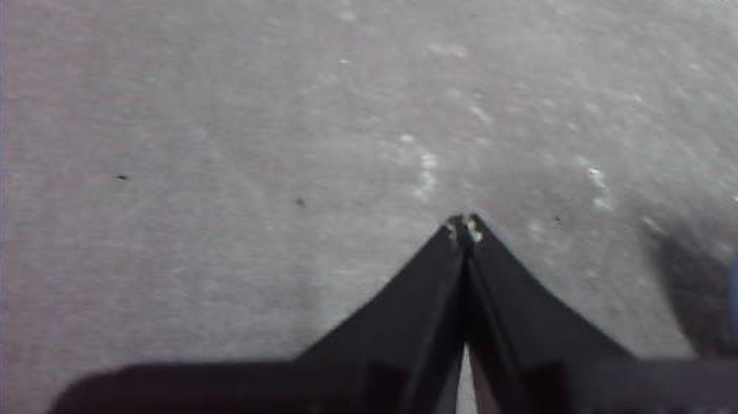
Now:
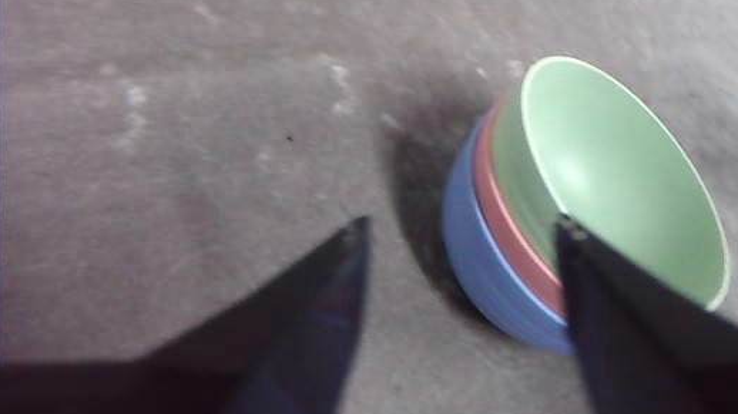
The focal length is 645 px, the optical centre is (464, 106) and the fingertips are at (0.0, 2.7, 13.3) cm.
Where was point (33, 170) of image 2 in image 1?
[349, 198]
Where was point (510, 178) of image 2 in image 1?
out of view
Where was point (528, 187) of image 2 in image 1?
out of view
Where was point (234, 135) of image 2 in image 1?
[508, 206]
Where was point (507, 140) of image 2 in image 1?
out of view
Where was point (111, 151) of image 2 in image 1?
[409, 197]
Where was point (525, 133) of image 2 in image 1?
out of view
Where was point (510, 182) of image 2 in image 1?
out of view
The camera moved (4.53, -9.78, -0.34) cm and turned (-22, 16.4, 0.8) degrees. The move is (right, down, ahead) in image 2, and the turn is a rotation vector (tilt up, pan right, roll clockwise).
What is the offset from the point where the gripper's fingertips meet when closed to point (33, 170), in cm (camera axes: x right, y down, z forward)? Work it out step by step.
Same point in image 1: (349, 198)
Lens distortion: small
With the camera's turn undone = (349, 198) rotated by (22, -16.4, -0.8) degrees = (135, -55)
Parallax in y = -55 - 170 = -225 px
Pixels from centre = -55 - 106 = -161 px
Depth = (focal length · move down - pixels from centre · move ahead) / parallax = (645 · (-9.78) - (-161) · (-0.34)) / (-225) = (-6308.1 - 54.74) / (-225) = -6362.84 / (-225) = 28.3 cm
Right of the camera ≈ -18.7 cm
Down from the camera ≈ 2.8 cm
From the fingertips = (right, down, depth) - fingertips = (-18.7, 2.8, 28.3) - (0.0, 2.7, 13.3) = (-18.7, 0.1, 15.0) cm
Is that point where the fingertips would close? no
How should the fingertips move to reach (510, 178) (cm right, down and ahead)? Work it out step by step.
Same point in image 1: out of view, so can't triangulate
Depth by eye ≈ 29.7 cm
Right of the camera = (x - centre x) · depth / focal length = (510 - 464) · 29.7 / 645 = 2.1 cm
Down from the camera = (y - centre y) · depth / focal length = (178 - 106) · 29.7 / 645 = 3.3 cm
From the fingertips = (right, down, depth) - fingertips = (2.1, 3.3, 29.7) - (0.0, 2.7, 13.3) = (2.1, 0.6, 16.4) cm
Is that point where the fingertips would close? no
